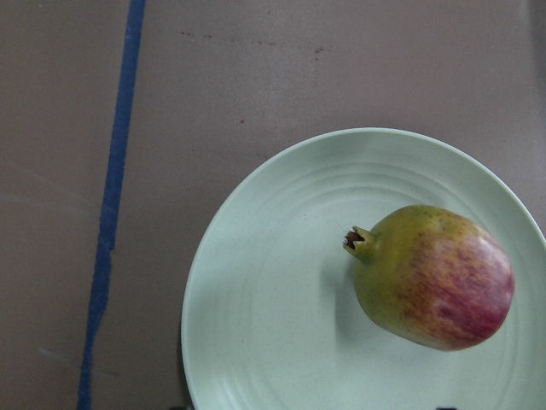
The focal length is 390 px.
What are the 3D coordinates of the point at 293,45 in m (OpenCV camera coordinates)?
(0.013, -0.111, 0.277)

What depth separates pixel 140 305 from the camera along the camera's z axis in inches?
9.34

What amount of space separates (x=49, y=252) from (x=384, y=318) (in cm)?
19.7

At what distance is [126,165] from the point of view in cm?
25.0

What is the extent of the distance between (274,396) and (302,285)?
66 mm

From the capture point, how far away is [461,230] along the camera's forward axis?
0.627 feet

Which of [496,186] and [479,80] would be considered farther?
[479,80]

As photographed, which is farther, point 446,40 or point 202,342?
point 446,40

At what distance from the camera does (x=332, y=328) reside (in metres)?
0.244

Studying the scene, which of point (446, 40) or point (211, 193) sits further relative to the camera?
point (446, 40)

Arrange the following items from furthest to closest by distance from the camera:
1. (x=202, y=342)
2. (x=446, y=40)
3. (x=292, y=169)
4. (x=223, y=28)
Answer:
1. (x=446, y=40)
2. (x=223, y=28)
3. (x=292, y=169)
4. (x=202, y=342)

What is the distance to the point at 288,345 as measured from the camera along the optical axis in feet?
0.783

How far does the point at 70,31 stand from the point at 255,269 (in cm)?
19.8

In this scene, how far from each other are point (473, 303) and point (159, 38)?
246mm

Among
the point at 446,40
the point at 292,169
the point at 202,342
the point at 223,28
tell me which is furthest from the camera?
the point at 446,40

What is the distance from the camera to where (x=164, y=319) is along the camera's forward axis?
0.780 feet

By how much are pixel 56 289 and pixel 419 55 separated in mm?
289

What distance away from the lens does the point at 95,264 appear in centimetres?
23.8

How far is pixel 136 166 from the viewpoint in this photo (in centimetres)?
25.0

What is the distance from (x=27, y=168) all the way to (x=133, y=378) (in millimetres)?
142

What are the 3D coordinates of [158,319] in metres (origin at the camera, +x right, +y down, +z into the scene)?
(-0.070, 0.069, 0.237)

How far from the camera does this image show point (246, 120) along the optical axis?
0.264 m

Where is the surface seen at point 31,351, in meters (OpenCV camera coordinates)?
(-0.140, 0.085, 0.226)
